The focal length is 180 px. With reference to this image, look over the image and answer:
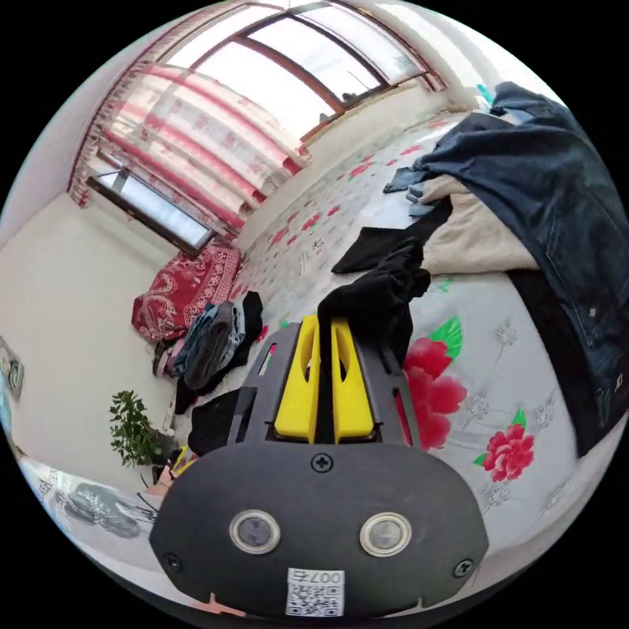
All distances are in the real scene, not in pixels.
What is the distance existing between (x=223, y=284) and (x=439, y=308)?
2346 mm

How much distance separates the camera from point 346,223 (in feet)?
3.516

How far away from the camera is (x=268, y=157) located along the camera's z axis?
167.2 centimetres

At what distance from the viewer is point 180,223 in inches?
77.29

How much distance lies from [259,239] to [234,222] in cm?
44.3

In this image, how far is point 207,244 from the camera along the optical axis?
7.484 feet

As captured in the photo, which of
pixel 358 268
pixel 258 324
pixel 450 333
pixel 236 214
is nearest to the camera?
pixel 450 333

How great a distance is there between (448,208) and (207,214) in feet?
8.847

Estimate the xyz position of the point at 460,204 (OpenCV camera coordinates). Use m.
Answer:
(0.553, -0.429, 0.467)

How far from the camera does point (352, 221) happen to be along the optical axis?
1.026 metres

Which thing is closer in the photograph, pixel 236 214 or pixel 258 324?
pixel 258 324

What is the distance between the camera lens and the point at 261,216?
2.311m

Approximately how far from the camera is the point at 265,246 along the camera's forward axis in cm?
216.9

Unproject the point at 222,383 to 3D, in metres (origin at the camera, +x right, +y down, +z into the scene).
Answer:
(-0.589, 0.417, 1.095)

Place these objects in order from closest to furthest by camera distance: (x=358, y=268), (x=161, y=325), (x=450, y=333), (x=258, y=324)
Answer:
(x=450, y=333) < (x=358, y=268) < (x=258, y=324) < (x=161, y=325)

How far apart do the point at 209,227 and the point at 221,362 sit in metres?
2.186

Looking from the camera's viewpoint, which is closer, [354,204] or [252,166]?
[354,204]

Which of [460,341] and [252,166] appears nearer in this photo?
[460,341]

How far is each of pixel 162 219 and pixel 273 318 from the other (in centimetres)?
230.5

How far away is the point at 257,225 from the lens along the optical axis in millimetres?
2391

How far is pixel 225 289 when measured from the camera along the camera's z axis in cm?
216.9

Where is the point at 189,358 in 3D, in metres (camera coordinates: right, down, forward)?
(-0.768, 0.240, 0.998)

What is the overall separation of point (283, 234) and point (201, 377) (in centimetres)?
162.7
